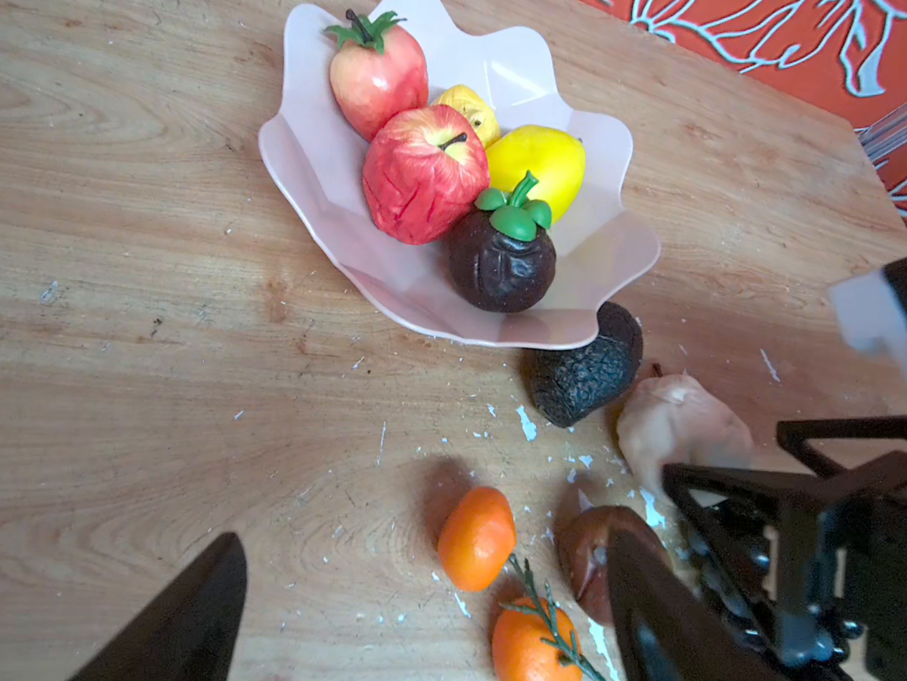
Judging by the wrist camera, the tool tip reaches alignment with the small yellow fruit at column 542, row 151 by moving up.
The left/right gap between the gripper fingers and the pale pink fruit bowl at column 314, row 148 measures 6.1 centimetres to the left.
The Euclidean distance from the gripper fingertips to the red apple at column 424, row 176 is 18.2 centimetres.
The side of the gripper that the small yellow fruit at column 542, row 151 is on is the right.
The forward offset of the pale pink fruit bowl from the gripper's fingertips along the tool axis is 20.3 centimetres.
